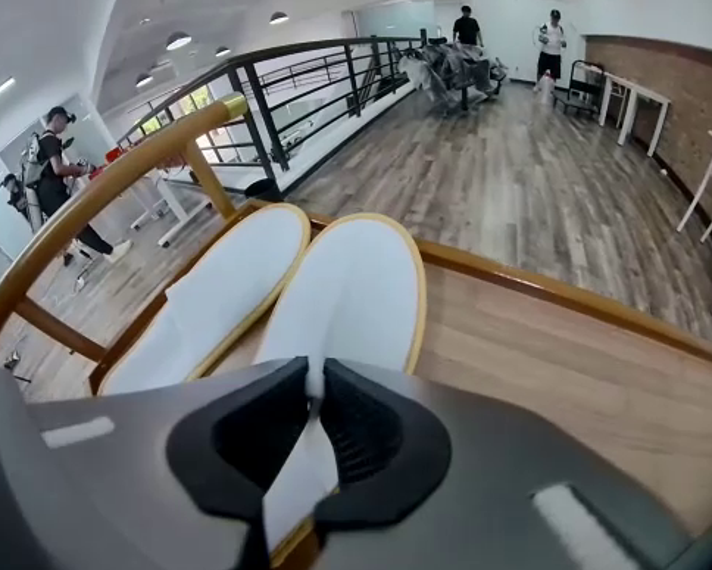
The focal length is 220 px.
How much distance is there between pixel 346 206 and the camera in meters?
1.325

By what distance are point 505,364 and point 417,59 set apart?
111.74 inches

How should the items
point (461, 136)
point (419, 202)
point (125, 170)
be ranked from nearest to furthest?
point (125, 170)
point (419, 202)
point (461, 136)

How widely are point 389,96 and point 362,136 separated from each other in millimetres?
1588

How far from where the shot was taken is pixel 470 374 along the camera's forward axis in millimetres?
130

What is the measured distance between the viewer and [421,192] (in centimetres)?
132.6

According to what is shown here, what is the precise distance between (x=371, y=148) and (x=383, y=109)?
115.3cm

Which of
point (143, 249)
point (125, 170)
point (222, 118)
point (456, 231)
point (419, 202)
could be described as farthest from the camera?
point (143, 249)

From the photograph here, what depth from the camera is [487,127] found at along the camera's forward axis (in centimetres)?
186.5

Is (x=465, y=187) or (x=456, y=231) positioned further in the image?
(x=465, y=187)

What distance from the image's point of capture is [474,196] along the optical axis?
1.243 meters

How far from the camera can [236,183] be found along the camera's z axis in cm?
154.1

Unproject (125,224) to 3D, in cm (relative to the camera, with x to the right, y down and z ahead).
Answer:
(-287.3, -65.4, 181.3)

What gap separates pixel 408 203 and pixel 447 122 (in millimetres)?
1624

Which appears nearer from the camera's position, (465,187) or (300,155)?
(465,187)

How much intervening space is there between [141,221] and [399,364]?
9.195 feet

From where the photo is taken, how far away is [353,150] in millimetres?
1816

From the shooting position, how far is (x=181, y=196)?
6.098ft

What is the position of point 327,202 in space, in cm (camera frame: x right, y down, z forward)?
(-18.0, -54.1, 137.6)

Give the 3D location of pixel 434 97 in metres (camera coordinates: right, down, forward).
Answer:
(0.999, -2.072, 1.981)

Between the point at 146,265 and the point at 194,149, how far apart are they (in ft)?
6.108

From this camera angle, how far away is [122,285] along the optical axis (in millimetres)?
1212

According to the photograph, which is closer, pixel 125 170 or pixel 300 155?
pixel 125 170
